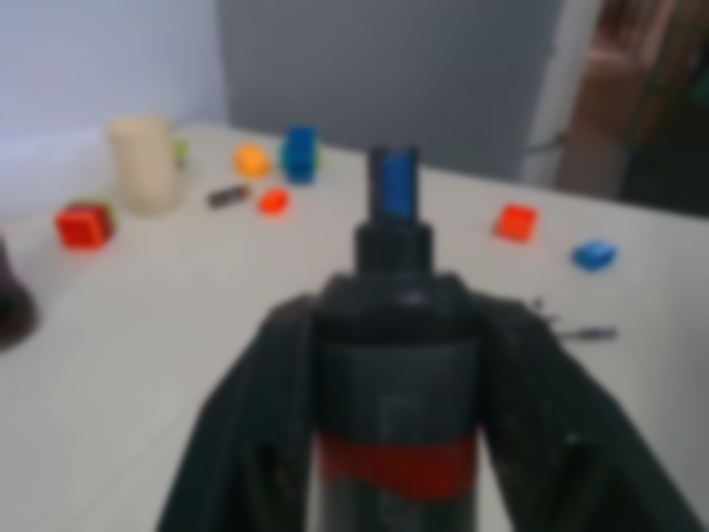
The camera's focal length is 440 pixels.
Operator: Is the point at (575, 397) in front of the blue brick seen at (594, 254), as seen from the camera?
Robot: Yes
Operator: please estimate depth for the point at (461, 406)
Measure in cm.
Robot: 8.2
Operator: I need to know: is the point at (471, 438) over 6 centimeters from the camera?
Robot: Yes
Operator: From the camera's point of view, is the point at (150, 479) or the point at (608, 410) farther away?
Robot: point at (150, 479)
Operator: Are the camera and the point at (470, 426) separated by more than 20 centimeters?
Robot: No
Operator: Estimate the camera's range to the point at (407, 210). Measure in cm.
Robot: 8.2
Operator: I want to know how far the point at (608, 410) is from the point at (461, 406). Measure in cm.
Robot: 2.6
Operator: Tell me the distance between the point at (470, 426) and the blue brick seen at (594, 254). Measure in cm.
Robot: 33.8
